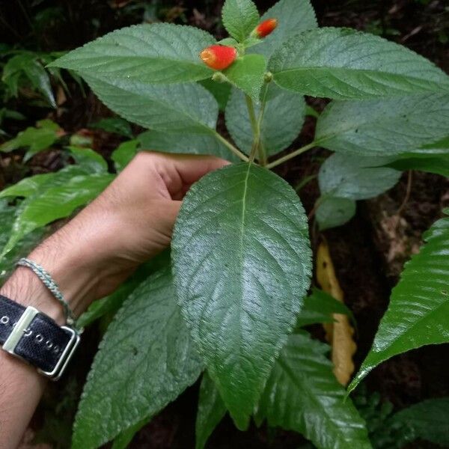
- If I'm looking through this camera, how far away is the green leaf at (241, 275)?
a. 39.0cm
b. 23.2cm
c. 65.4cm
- a
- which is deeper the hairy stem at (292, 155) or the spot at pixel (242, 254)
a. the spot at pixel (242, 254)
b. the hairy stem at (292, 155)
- b
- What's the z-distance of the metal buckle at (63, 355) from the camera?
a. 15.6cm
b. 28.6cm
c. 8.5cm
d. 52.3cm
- d
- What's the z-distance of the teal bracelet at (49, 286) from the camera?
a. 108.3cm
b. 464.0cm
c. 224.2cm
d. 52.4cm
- d
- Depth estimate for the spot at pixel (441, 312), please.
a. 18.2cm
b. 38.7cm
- b
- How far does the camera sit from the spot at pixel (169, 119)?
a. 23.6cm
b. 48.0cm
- b
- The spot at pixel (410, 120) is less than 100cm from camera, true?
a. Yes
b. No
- a
